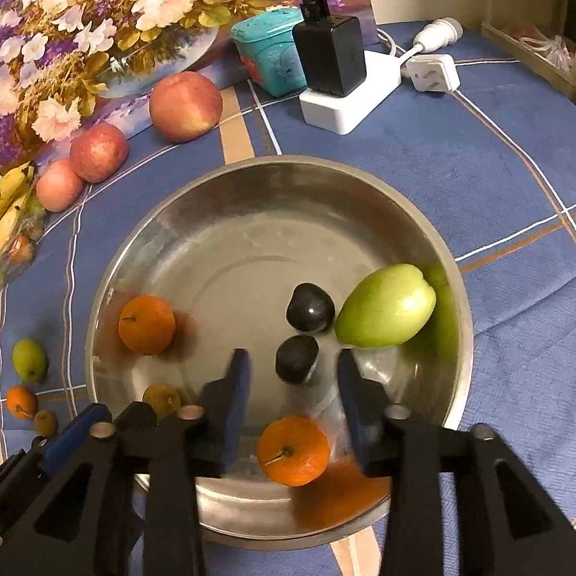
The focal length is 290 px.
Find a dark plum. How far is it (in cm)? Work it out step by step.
Pixel: (297, 359)
Edge pixels: (290, 384), (301, 335)
Size in pixels = √((301 − 290)² + (384 − 335)²) = 50 px
True size ≈ 2.7 cm
Depth = focal length × true size ÷ size in pixels = 290 × 2.7 ÷ 50 = 15.7 cm
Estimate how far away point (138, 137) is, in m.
0.31
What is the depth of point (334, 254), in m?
0.18
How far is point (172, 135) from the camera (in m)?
0.26
